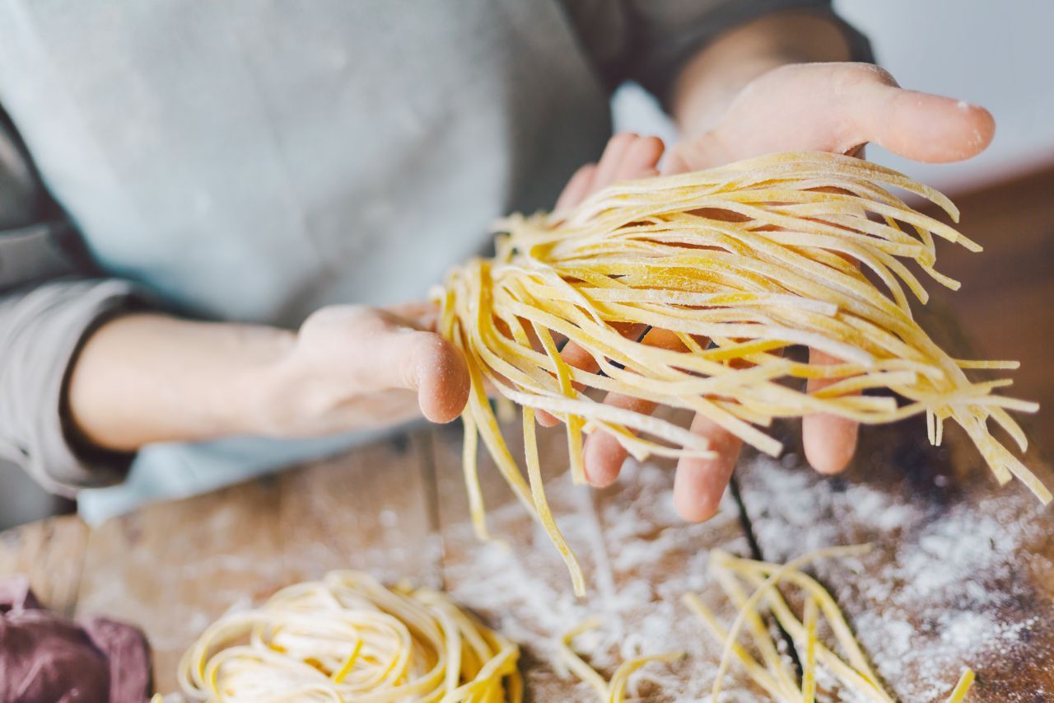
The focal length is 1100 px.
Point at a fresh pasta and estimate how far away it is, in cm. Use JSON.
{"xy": [717, 312], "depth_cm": 33.6}
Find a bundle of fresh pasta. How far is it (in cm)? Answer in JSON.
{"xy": [350, 647], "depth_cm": 39.2}
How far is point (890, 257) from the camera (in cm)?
34.0
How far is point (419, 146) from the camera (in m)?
0.47
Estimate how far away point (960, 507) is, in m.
0.40
